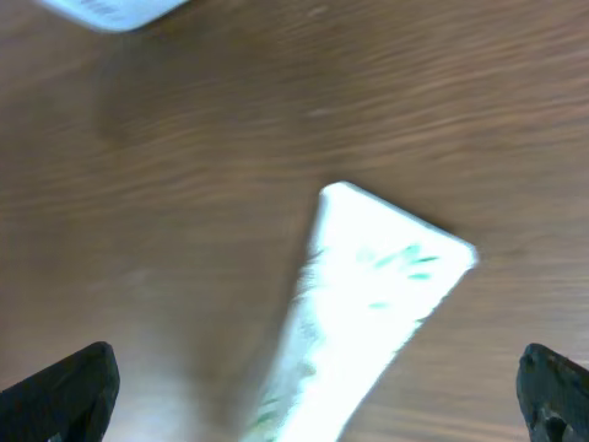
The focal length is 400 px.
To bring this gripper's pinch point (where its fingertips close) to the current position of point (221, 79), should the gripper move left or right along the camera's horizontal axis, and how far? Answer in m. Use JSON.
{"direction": "left", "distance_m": 0.047}

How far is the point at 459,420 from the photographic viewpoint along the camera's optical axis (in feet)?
0.67

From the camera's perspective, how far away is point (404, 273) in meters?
0.20

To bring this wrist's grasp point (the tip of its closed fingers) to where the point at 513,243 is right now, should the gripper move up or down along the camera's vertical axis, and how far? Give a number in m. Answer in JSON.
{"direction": "up", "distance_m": 0.024}

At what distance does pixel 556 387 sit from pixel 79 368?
97 millimetres

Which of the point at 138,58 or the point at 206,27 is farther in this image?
the point at 138,58

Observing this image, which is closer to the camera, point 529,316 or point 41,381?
point 41,381

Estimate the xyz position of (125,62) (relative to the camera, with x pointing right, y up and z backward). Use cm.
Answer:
(-11.1, 10.5, -26.7)

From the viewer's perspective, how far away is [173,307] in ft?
0.93

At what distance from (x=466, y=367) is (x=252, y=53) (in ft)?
0.67

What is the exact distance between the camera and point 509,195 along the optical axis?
17.5 cm

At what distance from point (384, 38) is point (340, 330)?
15.6 centimetres

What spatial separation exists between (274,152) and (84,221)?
7.00 inches

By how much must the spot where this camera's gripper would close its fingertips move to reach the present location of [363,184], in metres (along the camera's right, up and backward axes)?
(0.032, 0.053, -0.111)

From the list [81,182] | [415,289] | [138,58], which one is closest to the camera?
[415,289]

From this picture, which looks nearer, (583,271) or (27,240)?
(583,271)

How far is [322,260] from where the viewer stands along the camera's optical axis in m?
0.23

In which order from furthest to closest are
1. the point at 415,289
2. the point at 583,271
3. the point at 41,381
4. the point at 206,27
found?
the point at 206,27, the point at 415,289, the point at 583,271, the point at 41,381

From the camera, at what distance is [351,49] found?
0.647 feet

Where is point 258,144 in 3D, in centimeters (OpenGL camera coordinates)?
(-2.1, 4.4, -23.1)

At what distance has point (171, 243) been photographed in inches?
10.83

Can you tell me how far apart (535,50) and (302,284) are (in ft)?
0.53

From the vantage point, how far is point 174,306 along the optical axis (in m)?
0.28

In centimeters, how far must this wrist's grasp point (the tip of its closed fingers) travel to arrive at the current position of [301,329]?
14.7

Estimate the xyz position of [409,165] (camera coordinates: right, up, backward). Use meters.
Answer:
(0.057, 0.028, -0.194)

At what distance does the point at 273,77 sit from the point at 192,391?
223mm

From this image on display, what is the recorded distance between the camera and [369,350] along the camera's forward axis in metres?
0.22
